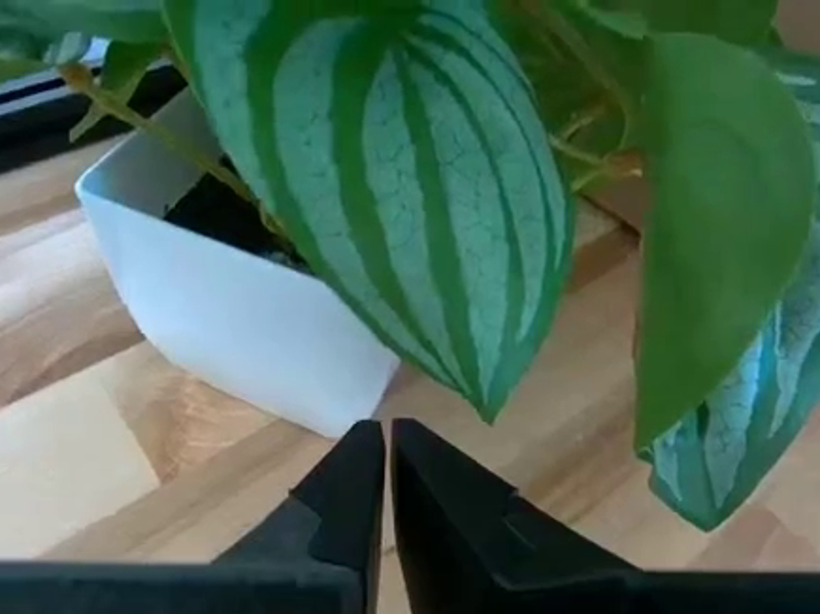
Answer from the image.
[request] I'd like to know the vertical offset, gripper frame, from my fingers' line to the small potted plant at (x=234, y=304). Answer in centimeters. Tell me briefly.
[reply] Target offset 1.5 centimetres up.
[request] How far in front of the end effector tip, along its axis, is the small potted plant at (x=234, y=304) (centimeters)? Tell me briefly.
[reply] The small potted plant at (x=234, y=304): 4.1 centimetres.
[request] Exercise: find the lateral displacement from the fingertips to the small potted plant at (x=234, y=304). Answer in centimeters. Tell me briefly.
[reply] 3.3 centimetres left, more or less.
